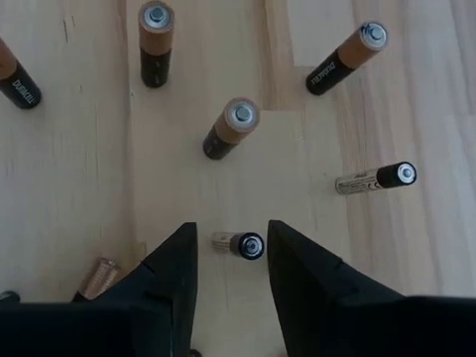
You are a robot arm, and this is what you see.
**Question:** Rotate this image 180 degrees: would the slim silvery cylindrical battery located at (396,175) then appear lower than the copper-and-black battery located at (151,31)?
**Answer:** no

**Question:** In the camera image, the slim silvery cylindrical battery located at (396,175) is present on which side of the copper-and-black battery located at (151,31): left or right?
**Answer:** right

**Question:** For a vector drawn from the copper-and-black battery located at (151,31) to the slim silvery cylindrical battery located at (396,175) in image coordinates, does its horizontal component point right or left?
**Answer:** right

